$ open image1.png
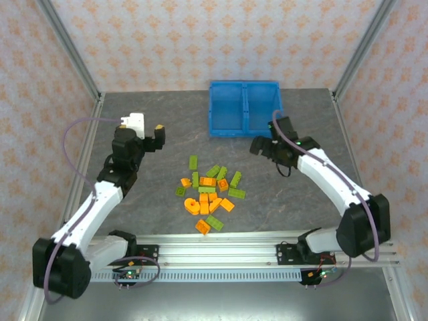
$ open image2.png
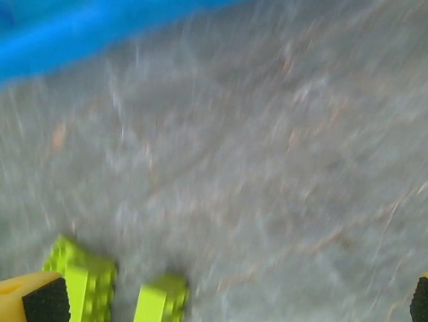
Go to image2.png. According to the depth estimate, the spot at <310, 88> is 23 cm from the camera.
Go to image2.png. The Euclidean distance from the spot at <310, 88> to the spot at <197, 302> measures 17 cm.
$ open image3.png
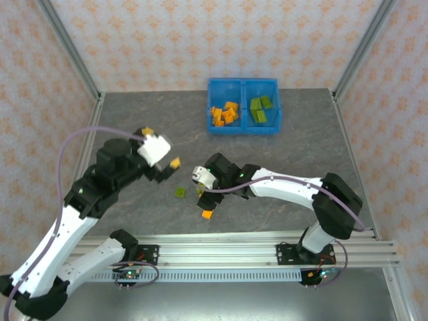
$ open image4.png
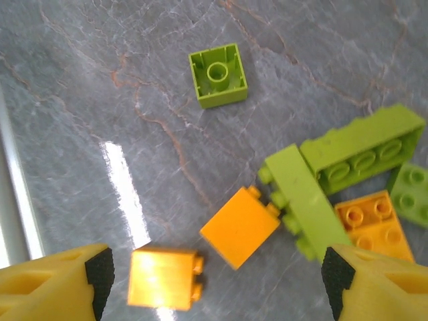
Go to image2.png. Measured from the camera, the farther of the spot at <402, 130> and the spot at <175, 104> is the spot at <175, 104>.
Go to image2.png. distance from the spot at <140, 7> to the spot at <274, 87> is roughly 10 cm
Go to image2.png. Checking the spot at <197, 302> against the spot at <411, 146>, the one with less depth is the spot at <411, 146>.
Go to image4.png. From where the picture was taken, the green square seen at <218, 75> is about 17 cm away.
